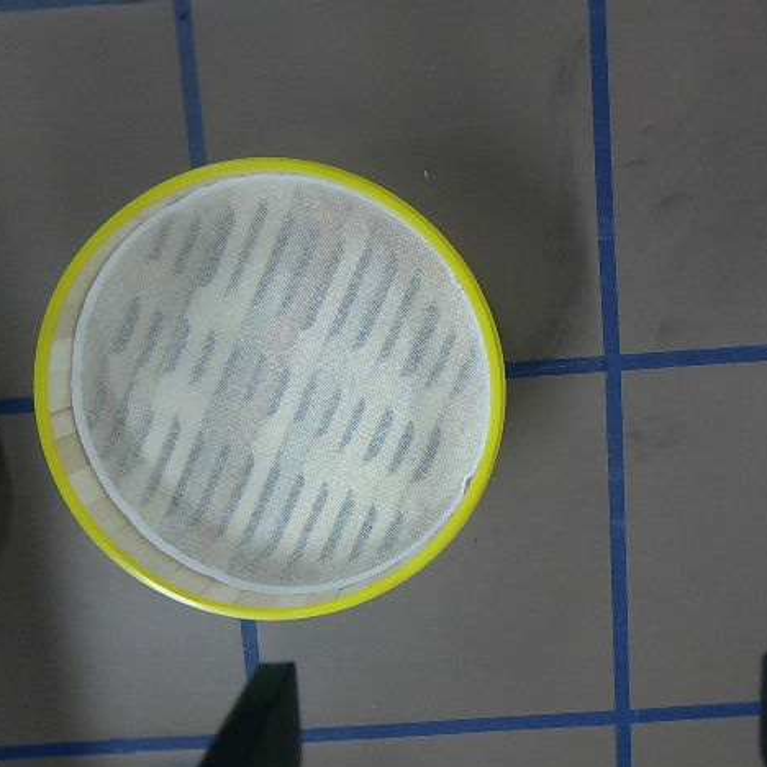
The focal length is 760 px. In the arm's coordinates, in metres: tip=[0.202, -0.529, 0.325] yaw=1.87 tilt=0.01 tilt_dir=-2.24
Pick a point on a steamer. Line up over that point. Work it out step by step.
Steamer: pixel (71, 477)
Going straight down, the gripper lands at: (495, 475)
Offset right in the image ≈ -0.212 m
Offset up in the image ≈ 0.001 m
Image right, in the arm's axes = (cos(yaw), sin(yaw)) = (cos(1.87), sin(1.87)) = (-0.295, 0.956)
Image up, in the arm's axes = (-sin(yaw), cos(yaw)) = (-0.956, -0.295)
Move = offset right · image right + offset up · image up = -0.212 · (-0.295, 0.956) + 0.001 · (-0.956, -0.295) = (0.062, -0.203) m
New position = tip + move = (0.202, -0.529) + (0.062, -0.203) = (0.264, -0.732) m
Length of the move = √(0.062² + (-0.203)²) = 0.212 m
Lined up already (within 0.02 m)? 0.212 ≥ 0.02, so no
